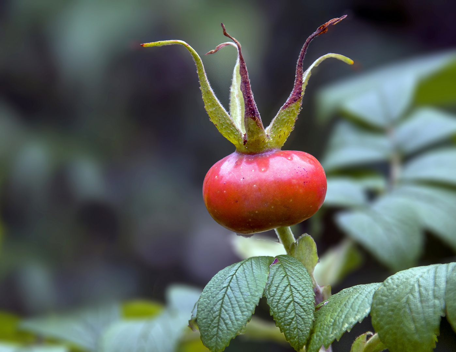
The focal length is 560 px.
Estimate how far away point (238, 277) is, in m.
0.105
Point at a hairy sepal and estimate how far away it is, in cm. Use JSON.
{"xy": [244, 105], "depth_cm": 10.7}
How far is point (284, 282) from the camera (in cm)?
10.3
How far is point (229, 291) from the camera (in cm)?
10.4
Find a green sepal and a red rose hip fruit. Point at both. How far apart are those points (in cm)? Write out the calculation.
Green sepal: pixel (209, 97), depth ≈ 11.0 cm
Red rose hip fruit: pixel (258, 152), depth ≈ 11.1 cm
Difference in the image plane ≈ 1.4 cm
Depth difference = 11.1 - 11.0 = 0.1 cm
Distance = √(difference in the image plane² + depth difference²) = √(1.4² + 0.1²) = 1.4 cm
